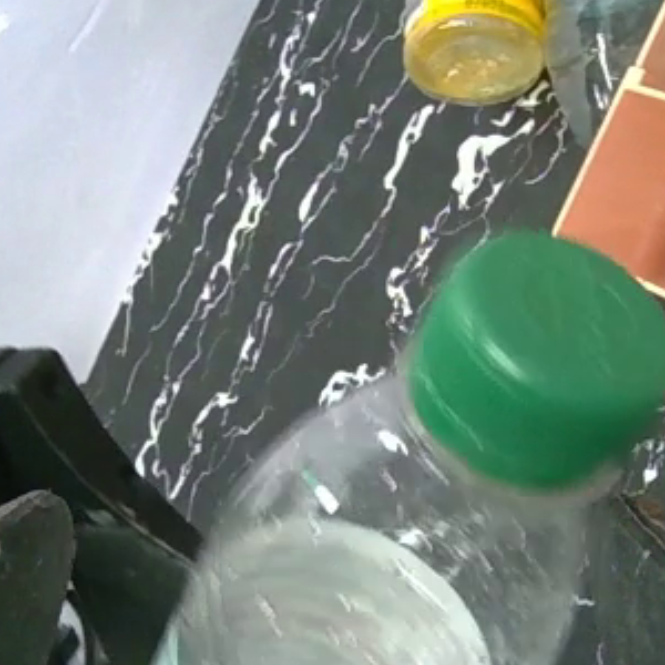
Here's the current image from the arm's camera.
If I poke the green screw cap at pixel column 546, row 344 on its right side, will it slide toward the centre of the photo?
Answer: yes
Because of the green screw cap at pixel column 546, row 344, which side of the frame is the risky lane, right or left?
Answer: right
